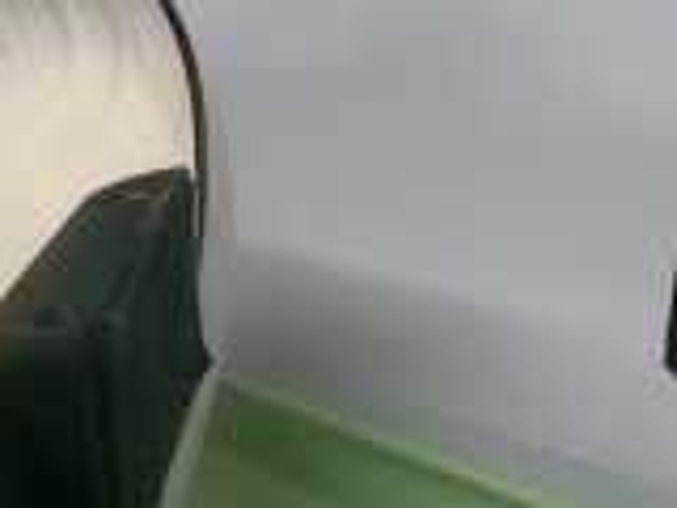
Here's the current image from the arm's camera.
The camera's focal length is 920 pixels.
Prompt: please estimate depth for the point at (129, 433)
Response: about 8.0 centimetres

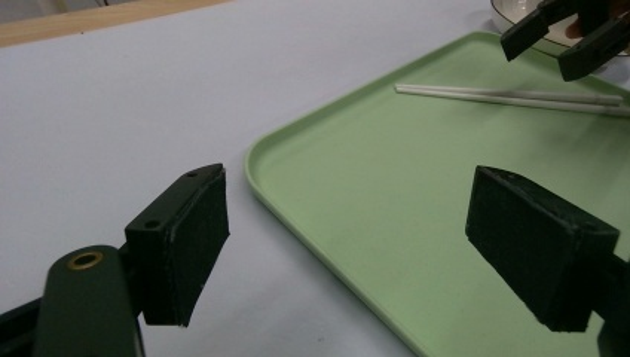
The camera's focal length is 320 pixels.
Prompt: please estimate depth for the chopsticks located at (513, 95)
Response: about 31.7 centimetres

